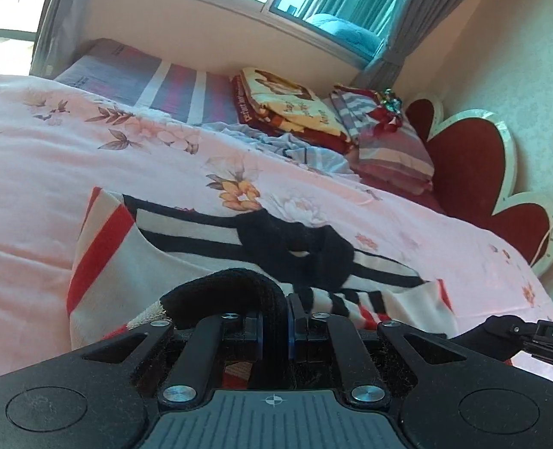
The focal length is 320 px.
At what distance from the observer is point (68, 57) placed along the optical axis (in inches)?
50.13

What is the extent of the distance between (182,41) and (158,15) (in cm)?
21.2

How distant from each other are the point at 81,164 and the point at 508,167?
64.93 inches

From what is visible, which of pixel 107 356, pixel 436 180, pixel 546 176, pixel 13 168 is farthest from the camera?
pixel 436 180

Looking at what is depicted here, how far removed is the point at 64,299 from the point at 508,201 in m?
1.624

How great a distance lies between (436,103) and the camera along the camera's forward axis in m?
1.741

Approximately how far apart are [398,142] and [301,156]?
0.609 m

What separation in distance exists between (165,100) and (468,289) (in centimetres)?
117.5

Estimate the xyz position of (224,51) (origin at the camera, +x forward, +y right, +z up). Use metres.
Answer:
(1.580, -0.285, 0.959)

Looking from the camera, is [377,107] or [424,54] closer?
[377,107]

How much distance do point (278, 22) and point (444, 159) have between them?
1.222 m

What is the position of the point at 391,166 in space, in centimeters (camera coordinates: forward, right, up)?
(138.4, 52.2, 26.3)

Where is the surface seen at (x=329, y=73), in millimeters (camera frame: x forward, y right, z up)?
(1809, 328, 929)

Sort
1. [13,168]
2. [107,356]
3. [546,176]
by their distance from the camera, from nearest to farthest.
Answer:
[107,356]
[13,168]
[546,176]

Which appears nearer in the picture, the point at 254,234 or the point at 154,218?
the point at 154,218

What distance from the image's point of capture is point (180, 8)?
1.372 metres

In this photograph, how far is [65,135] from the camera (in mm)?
308

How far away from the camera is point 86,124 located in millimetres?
338

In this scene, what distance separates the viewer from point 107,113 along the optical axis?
14.32 inches

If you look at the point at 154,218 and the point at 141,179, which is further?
the point at 141,179

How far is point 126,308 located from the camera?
195mm

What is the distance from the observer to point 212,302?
13.6 cm

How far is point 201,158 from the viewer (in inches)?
15.82
